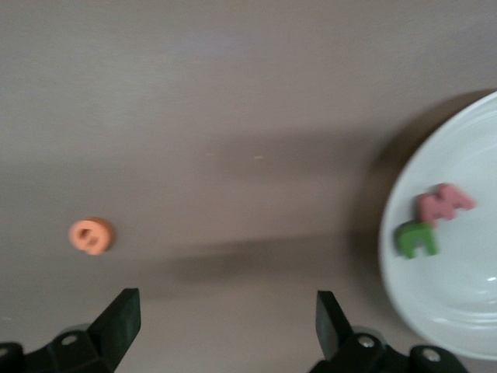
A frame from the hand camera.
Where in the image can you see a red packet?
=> This image doesn't seem to have a red packet in it.
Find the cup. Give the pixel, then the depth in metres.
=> I can't see the cup here.
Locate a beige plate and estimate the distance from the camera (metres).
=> (459, 287), 0.23m
